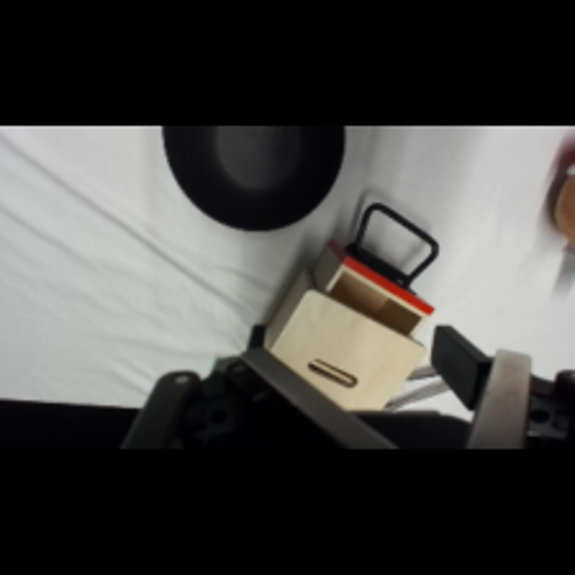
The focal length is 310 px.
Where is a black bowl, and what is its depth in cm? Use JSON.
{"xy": [255, 178], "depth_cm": 37.7}
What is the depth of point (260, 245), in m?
0.409
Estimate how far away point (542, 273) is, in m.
0.432
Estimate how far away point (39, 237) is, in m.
0.400
